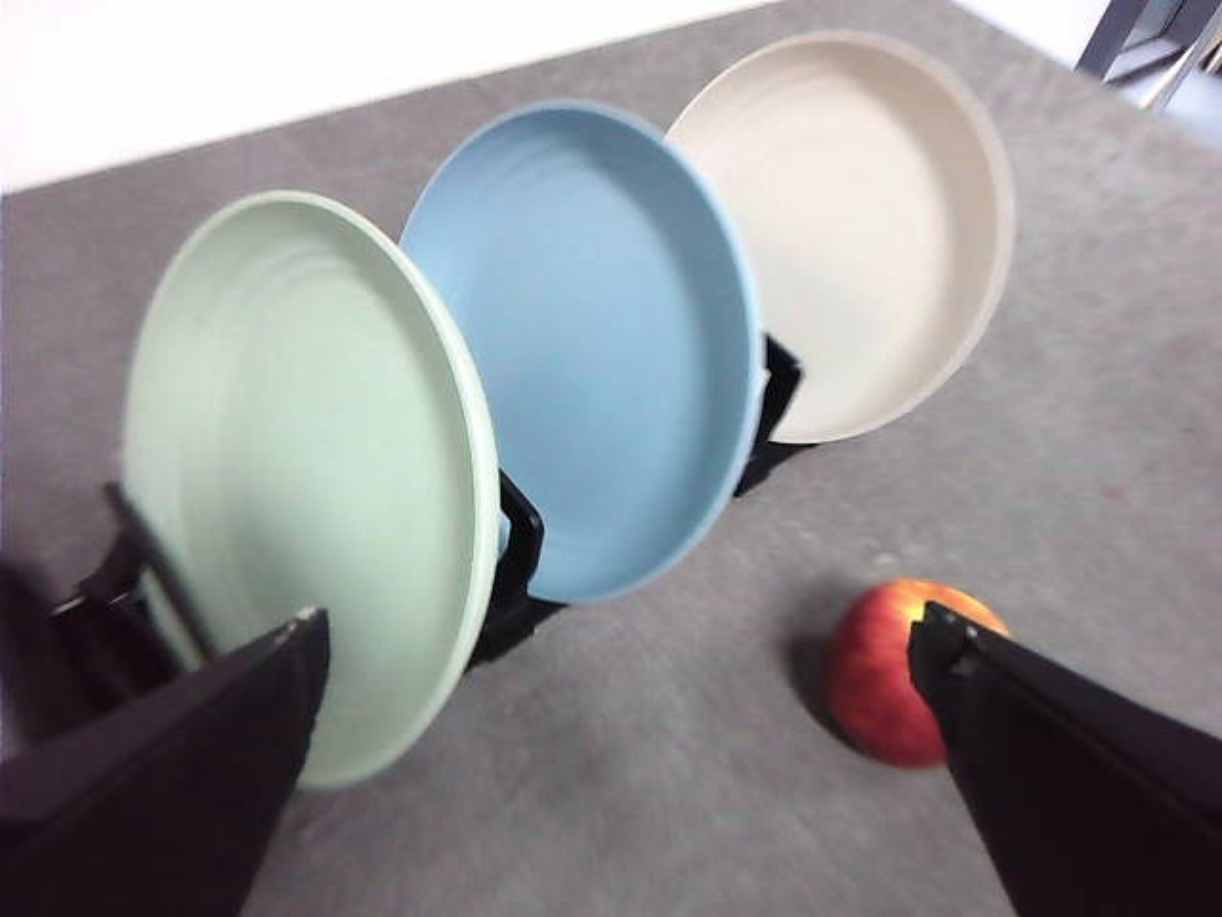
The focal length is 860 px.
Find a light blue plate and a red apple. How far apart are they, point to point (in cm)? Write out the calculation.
Light blue plate: at (583, 258), depth: about 36.1 cm
Red apple: at (875, 702), depth: about 33.7 cm
Difference across the image: about 21.1 cm
Depth difference = 36.1 - 33.7 = 2.4 cm
Straight-line distance = sqrt(difference across the image^2 + depth difference^2) = sqrt(21.1^2 + 2.4^2) = 21.2 cm
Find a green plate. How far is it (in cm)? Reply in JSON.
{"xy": [312, 449], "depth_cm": 31.0}
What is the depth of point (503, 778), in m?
0.35
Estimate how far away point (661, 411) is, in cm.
34.1
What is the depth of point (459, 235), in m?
0.39
